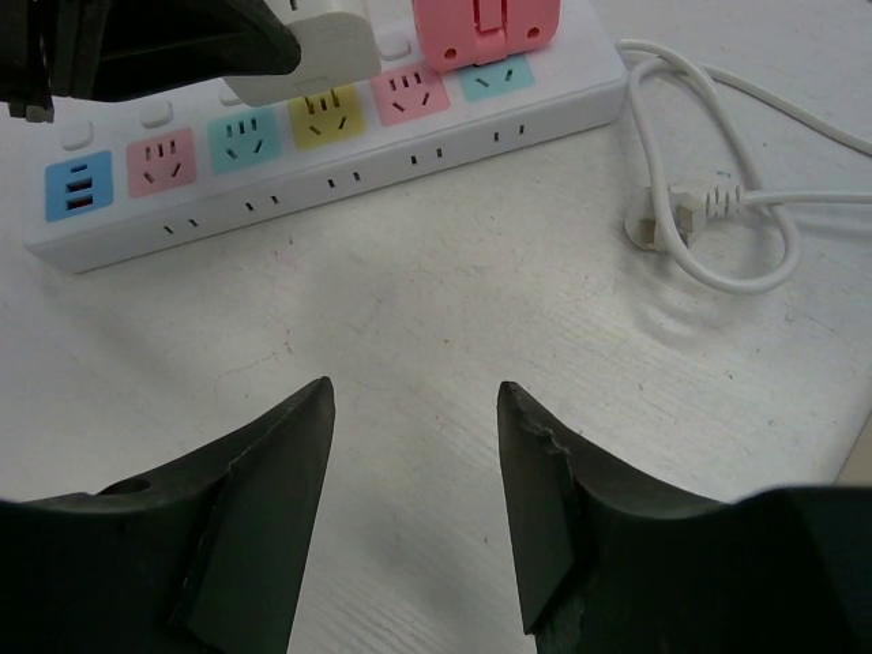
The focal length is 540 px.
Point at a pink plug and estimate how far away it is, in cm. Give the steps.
Position in the image: (461, 33)
Endpoints: (418, 36), (552, 36)
Apparent size = 552 - 418 = 134 px
True size ~ 6.5 cm
Distance = focal length * true size / apparent size = 540 * 6.5 / 134 = 26.2 cm
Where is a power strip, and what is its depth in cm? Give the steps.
Position in the image: (180, 166)
Endpoints: (26, 205), (611, 41)
Apparent size = sqrt((611 - 26)**2 + (205 - 41)**2) = 608 px
True size ~ 30.0 cm
Distance = focal length * true size / apparent size = 540 * 30.0 / 608 = 26.6 cm
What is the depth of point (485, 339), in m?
0.245
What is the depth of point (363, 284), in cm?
26.0
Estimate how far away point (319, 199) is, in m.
0.272
